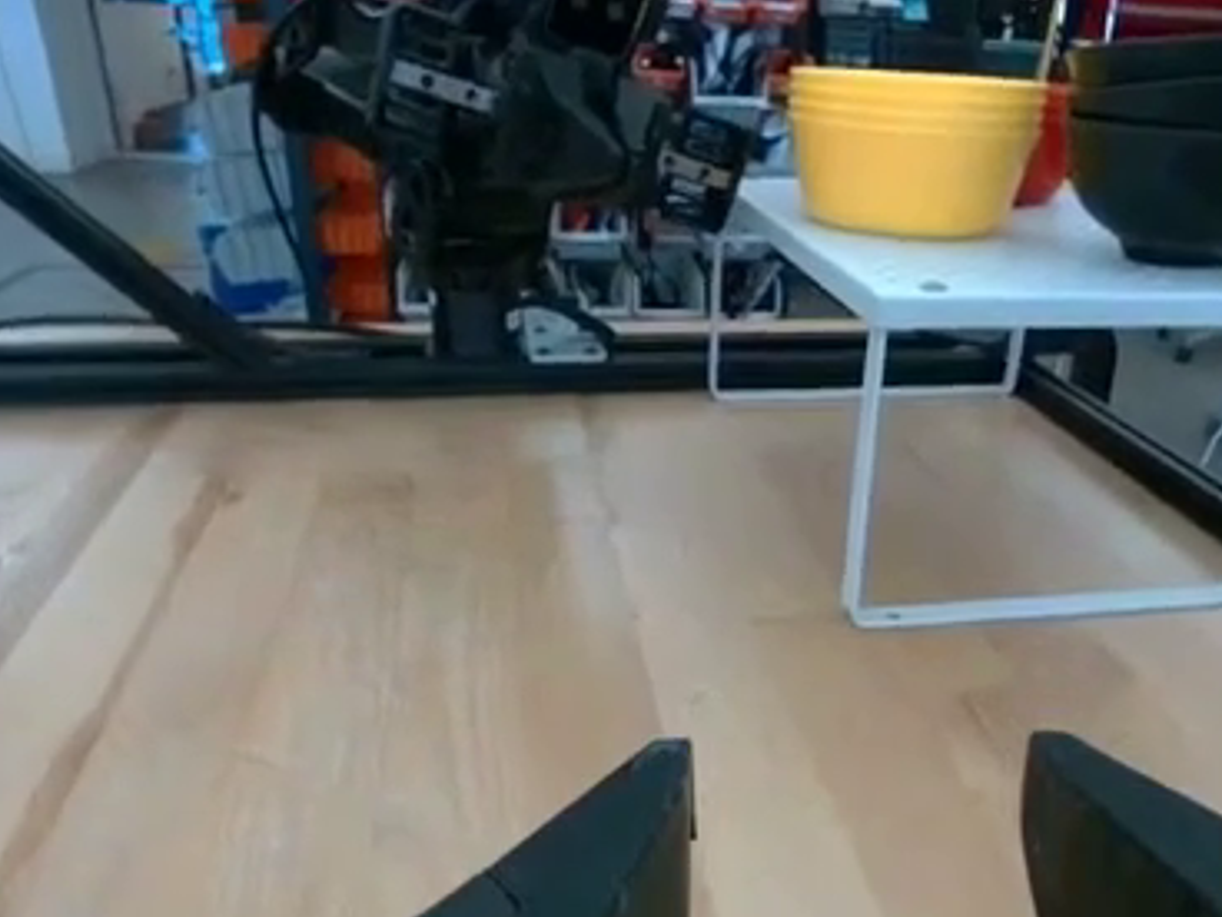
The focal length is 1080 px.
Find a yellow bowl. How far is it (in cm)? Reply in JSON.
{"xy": [914, 177], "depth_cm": 46.7}
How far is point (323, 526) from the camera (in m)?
0.511
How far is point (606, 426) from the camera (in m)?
0.654
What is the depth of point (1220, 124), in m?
0.394
